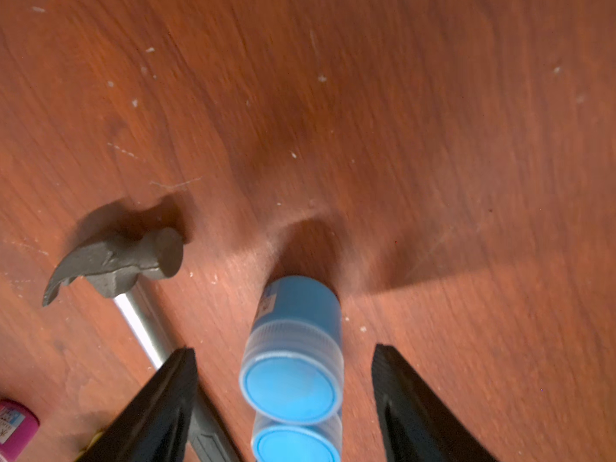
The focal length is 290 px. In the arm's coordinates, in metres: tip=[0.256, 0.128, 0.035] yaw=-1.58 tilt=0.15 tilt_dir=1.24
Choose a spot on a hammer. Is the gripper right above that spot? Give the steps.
Hammer: at (118, 264)
Going straight down, the gripper lands at: (287, 365)
Offset right in the picture ≈ -0.062 m
Offset up in the picture ≈ 0.022 m
Picture right, in the arm's axes = (cos(yaw), sin(yaw)) = (cos(-1.58), sin(-1.58)) = (-0.009, -1.000)
Picture up, in the arm's axes = (-sin(yaw), cos(yaw)) = (1.000, -0.009)
Move = offset right × picture right + offset up × picture up = -0.062 × (-0.009, -1.000) + 0.022 × (1.000, -0.009) = (0.023, 0.062) m
New position = tip + move = (0.256, 0.128) + (0.023, 0.062) = (0.279, 0.190) m
Length of the move = √(0.023² + 0.062²) = 0.066 m
Lined up (within 0.02 m)? 0.066 ≥ 0.02, so no
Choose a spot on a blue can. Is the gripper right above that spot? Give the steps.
Blue can: at (295, 308)
Going straight down, the gripper lands at: (287, 365)
Offset right in the picture ≈ 0.001 m
Offset up in the picture ≈ 0.015 m
Picture right, in the arm's axes = (cos(yaw), sin(yaw)) = (cos(-1.58), sin(-1.58)) = (-0.009, -1.000)
Picture up, in the arm's axes = (-sin(yaw), cos(yaw)) = (1.000, -0.009)
Move = offset right × picture right + offset up × picture up = 0.001 × (-0.009, -1.000) + 0.015 × (1.000, -0.009) = (0.015, -0.001) m
New position = tip + move = (0.256, 0.128) + (0.015, -0.001) = (0.271, 0.127) m
Length of the move = √(0.015² + (-0.001)²) = 0.015 m
Lined up (within 0.02 m)? 0.015 < 0.02, so yes
